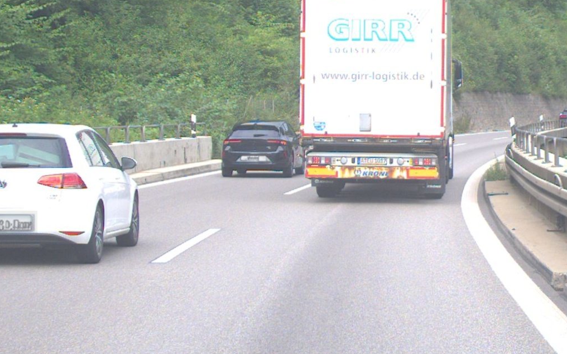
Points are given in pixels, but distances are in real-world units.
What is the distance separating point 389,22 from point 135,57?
38686 millimetres

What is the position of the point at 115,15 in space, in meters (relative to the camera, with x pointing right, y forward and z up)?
(-6.07, 69.35, 5.82)

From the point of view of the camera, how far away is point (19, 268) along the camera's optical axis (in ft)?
61.8

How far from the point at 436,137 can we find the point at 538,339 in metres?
19.4

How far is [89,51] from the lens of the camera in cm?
6882

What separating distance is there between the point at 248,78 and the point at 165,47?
556 cm

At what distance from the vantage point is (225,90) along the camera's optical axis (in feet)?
233

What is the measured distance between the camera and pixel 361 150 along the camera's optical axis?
3300 centimetres

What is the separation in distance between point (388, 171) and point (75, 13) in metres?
35.1

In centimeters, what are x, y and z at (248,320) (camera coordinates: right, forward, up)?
(-26, 1433, -106)

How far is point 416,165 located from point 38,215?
15.5 meters

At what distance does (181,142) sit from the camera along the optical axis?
4926cm

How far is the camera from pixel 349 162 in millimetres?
32819

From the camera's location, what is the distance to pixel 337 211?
30145mm

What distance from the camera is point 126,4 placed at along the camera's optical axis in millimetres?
72160

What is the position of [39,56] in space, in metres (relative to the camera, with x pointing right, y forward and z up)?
(-8.35, 65.73, 4.10)

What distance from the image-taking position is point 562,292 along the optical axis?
1674 centimetres

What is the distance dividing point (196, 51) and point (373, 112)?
41388 millimetres
